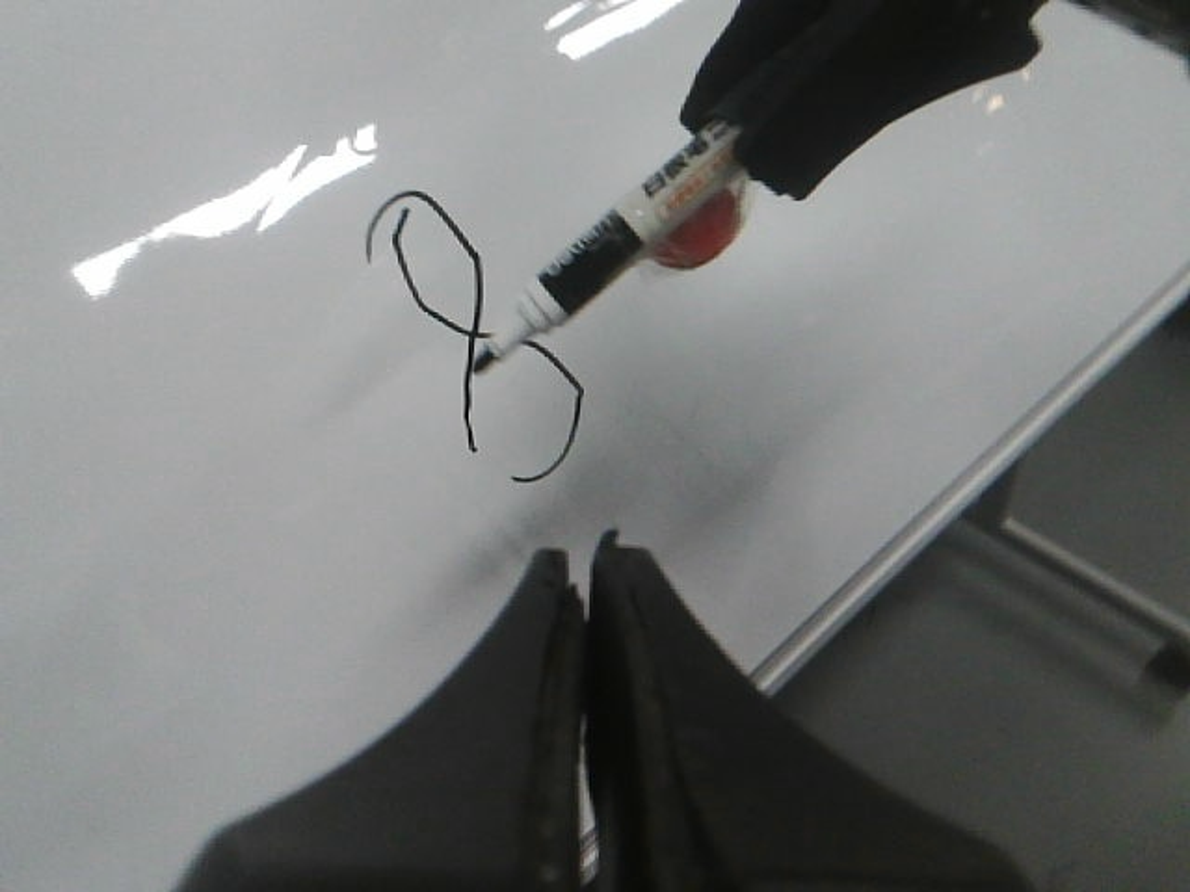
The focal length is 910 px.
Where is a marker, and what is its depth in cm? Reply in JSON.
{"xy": [703, 168], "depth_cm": 23.4}
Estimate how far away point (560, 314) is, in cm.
24.3
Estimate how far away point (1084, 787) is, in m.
1.112
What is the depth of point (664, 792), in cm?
6.9
